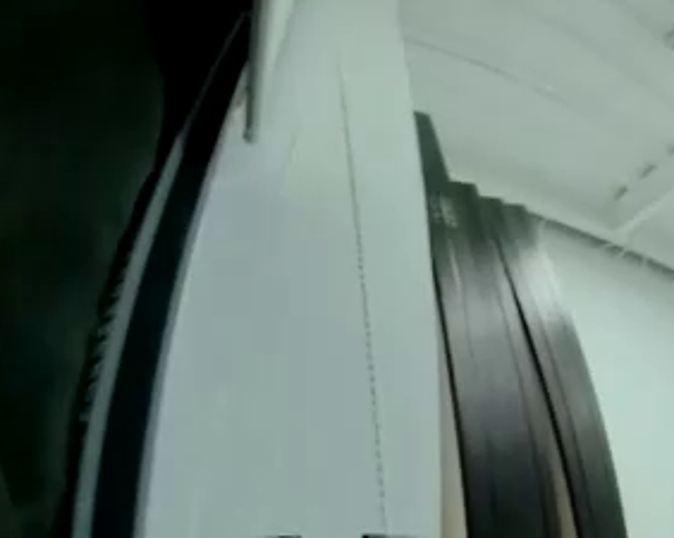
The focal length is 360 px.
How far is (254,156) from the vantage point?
1.395 ft

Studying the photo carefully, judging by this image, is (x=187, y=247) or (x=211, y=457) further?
(x=187, y=247)

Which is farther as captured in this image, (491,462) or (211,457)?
(491,462)

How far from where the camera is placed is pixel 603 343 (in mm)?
1853

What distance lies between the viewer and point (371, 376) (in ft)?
1.038

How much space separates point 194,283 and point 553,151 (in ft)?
7.341

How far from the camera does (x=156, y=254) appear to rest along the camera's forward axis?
290 millimetres

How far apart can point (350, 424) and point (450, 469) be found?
0.156 meters

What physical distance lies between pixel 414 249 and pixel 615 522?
2.043ft

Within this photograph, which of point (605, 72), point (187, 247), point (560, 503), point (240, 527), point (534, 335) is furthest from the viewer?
point (605, 72)

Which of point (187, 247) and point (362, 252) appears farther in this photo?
point (362, 252)

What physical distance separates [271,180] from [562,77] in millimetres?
1836

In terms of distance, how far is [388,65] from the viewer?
2.047 ft

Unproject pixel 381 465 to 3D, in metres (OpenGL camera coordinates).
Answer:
(0.039, -0.166, -0.275)

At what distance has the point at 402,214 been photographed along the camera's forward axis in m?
0.434

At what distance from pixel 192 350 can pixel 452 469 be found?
0.303 meters

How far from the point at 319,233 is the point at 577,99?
1.955 m

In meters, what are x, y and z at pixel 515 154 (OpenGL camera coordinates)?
(1.010, 0.692, -1.994)

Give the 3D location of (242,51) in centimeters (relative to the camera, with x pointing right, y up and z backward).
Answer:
(-13.0, 31.5, -49.2)

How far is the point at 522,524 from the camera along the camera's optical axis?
1.370 ft

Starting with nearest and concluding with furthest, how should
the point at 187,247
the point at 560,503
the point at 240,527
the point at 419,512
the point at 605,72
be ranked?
the point at 240,527 → the point at 419,512 → the point at 187,247 → the point at 560,503 → the point at 605,72

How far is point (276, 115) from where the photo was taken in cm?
47.4

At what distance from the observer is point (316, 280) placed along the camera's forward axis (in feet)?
1.167
